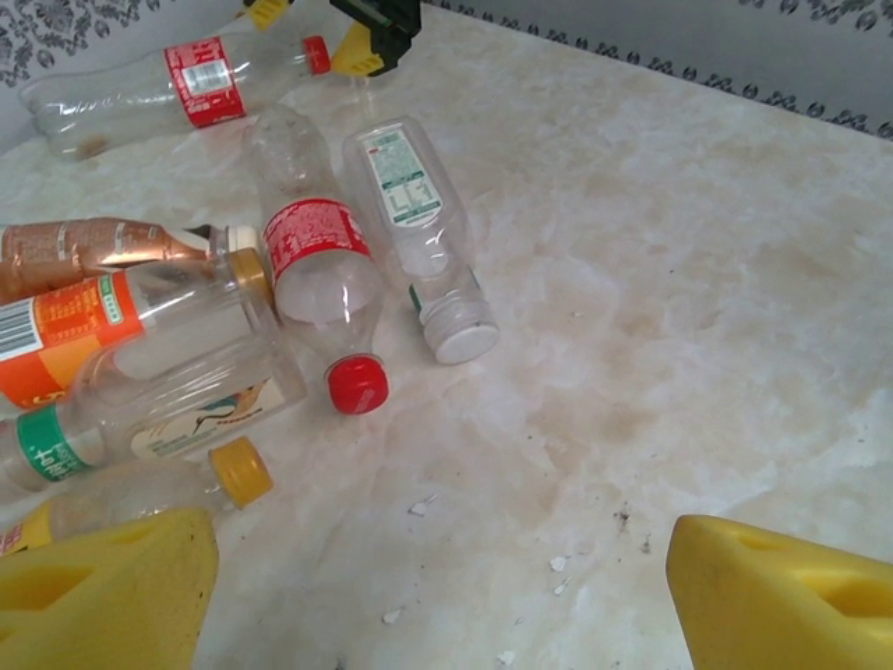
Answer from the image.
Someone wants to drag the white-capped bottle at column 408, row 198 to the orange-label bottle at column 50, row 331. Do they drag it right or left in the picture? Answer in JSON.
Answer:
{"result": "left"}
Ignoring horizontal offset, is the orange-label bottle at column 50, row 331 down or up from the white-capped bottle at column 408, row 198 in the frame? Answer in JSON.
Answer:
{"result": "down"}
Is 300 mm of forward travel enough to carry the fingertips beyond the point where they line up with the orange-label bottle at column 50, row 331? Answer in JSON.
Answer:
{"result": true}
